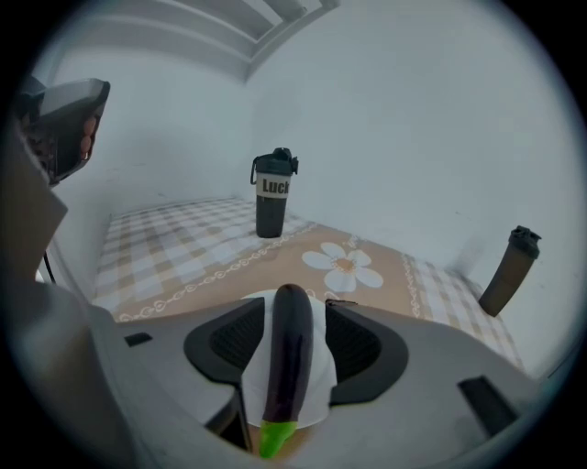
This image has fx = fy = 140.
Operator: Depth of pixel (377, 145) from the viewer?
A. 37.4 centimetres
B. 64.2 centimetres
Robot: A
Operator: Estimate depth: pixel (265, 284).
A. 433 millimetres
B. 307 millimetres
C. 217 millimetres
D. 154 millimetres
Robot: C
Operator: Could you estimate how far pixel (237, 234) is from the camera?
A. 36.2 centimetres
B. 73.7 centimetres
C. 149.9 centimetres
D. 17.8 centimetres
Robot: A
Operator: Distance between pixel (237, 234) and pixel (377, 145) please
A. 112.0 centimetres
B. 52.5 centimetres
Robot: B
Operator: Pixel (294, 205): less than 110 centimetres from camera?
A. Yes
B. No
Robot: A
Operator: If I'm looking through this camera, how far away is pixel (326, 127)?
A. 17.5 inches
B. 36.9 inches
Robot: A
